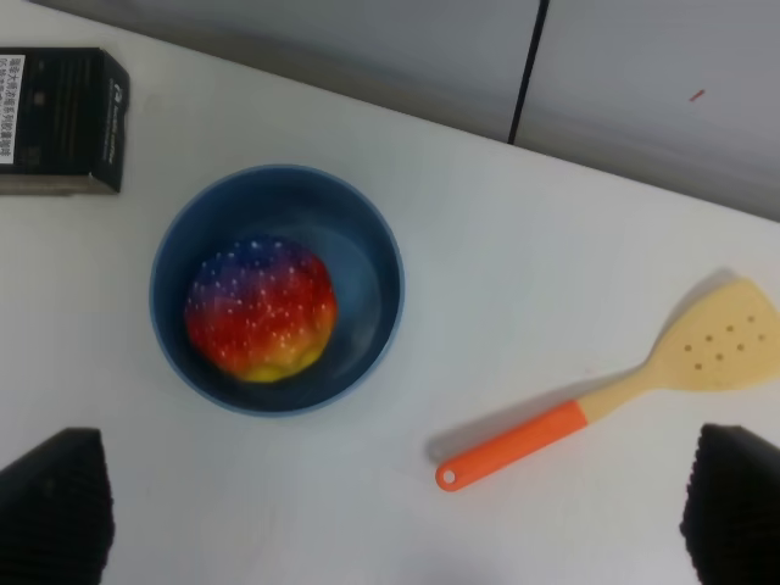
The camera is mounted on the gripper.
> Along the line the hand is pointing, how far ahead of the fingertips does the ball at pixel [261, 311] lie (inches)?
8.3
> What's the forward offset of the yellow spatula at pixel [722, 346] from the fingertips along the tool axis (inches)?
8.8
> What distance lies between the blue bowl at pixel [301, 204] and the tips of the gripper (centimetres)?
26.1
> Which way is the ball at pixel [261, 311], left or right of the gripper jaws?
left
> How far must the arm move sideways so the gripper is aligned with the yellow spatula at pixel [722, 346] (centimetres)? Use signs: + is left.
-15.9
